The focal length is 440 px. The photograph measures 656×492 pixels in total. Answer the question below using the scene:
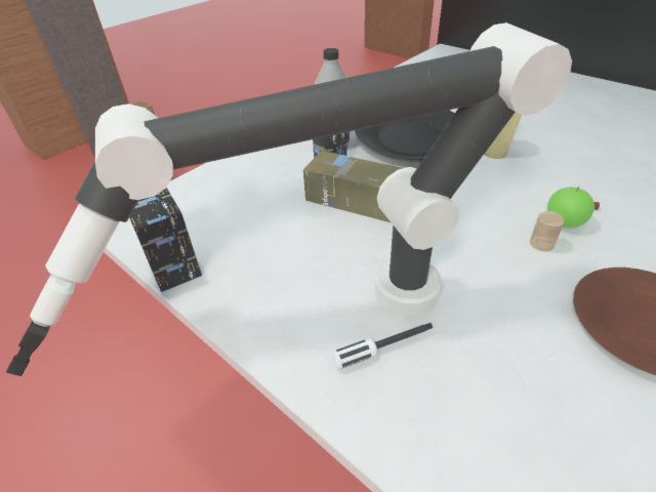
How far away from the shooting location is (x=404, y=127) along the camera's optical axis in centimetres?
102.2

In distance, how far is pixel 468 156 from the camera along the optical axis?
19.18 inches

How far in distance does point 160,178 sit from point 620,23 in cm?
121.6

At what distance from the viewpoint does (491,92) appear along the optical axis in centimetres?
45.5

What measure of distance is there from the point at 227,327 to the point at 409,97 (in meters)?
0.383

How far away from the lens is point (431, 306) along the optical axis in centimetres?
61.5

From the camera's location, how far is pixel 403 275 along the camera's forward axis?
591 millimetres

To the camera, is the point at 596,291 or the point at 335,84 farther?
the point at 596,291

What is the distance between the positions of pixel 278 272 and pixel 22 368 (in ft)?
1.146

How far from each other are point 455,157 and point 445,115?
59.4cm

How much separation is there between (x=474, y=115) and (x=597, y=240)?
398 millimetres

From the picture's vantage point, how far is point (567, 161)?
89.8 cm

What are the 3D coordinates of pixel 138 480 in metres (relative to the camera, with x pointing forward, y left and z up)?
(1.211, 0.517, -0.641)

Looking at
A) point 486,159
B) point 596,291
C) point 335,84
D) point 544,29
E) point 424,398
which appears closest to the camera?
point 335,84

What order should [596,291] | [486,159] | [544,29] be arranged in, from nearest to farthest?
[596,291], [486,159], [544,29]

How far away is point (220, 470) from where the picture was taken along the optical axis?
1221 millimetres

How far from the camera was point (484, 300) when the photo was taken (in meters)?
0.634

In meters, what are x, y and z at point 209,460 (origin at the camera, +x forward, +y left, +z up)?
(1.243, 0.333, -0.603)

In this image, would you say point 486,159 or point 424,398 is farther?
point 486,159

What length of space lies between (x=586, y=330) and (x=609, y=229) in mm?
255

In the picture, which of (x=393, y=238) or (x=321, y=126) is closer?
(x=321, y=126)

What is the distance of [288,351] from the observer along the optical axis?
0.582 meters

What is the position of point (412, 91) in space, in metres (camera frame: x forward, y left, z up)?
(0.442, -0.084, 0.154)
